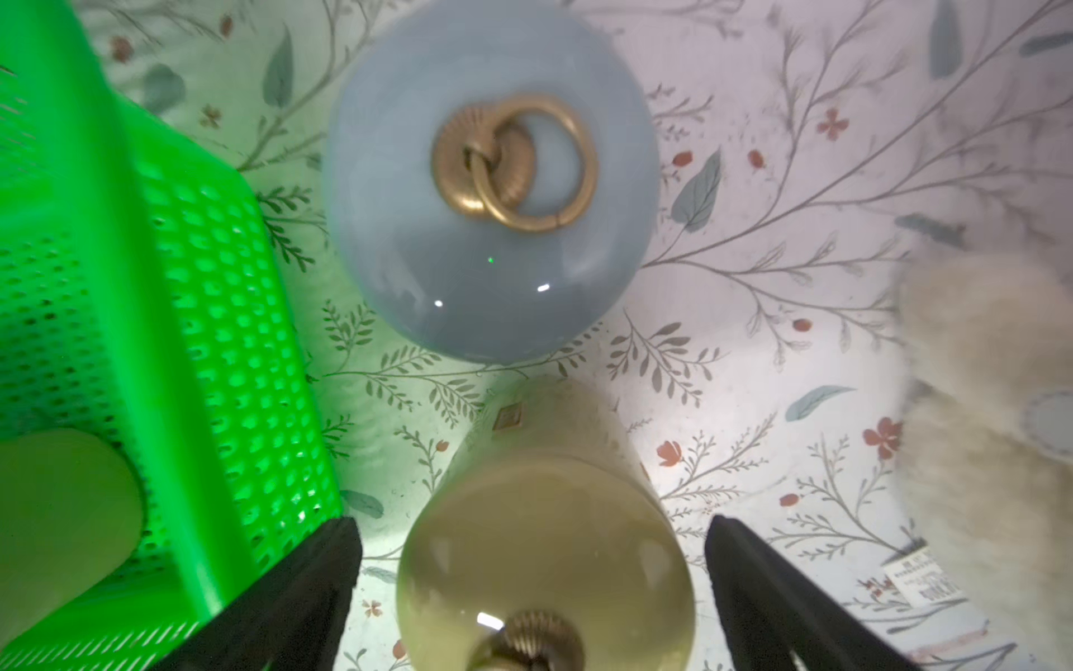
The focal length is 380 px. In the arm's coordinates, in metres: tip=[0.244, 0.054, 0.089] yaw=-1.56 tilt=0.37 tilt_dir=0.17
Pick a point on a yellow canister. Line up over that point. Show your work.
Yellow canister: pixel (546, 557)
Going straight down, the gripper lands at: (534, 542)
Gap right in the image ~ 0.003 m
Gap up in the image ~ 0.002 m
Image right, in the arm's axes = (cos(yaw), sin(yaw)) = (cos(-1.56), sin(-1.56)) = (0.011, -1.000)
Image up, in the arm's axes = (-sin(yaw), cos(yaw)) = (1.000, 0.011)
Move = gap right * image right + gap up * image up = 0.003 * (0.011, -1.000) + 0.002 * (1.000, 0.011) = (0.002, -0.003) m
Target = tip + move = (0.244, 0.054) + (0.002, -0.003) = (0.246, 0.051) m
Length of the move = sqrt(0.002**2 + (-0.003)**2) = 0.004 m
Already lined up (within 0.02 m)? 0.004 < 0.02, so yes
